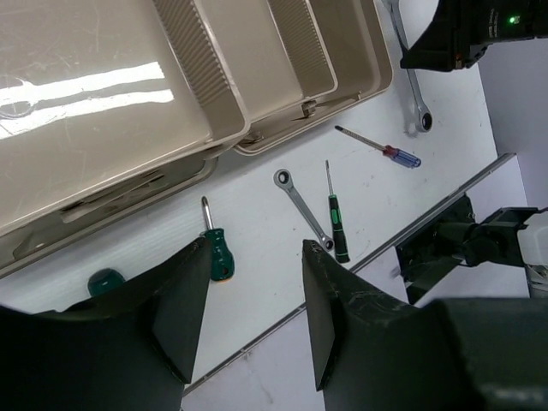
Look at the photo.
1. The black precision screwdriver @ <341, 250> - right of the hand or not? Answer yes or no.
yes
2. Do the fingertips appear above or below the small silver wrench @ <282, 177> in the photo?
below
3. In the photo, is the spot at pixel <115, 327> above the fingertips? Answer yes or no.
no
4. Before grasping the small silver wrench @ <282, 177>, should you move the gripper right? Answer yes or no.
yes
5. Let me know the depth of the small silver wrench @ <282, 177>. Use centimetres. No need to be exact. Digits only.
44
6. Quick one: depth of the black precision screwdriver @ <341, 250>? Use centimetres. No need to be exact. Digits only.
48
